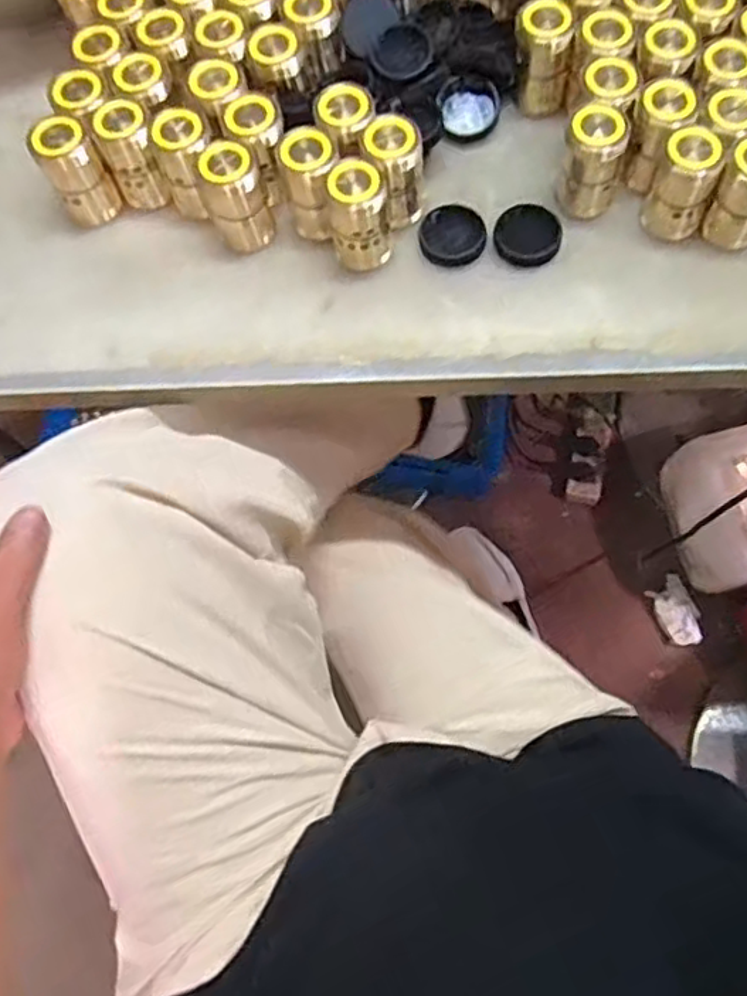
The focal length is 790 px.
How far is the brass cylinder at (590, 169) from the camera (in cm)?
51.2
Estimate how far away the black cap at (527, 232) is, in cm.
52.4
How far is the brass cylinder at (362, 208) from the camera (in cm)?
50.2
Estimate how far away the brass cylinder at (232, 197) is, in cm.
50.9
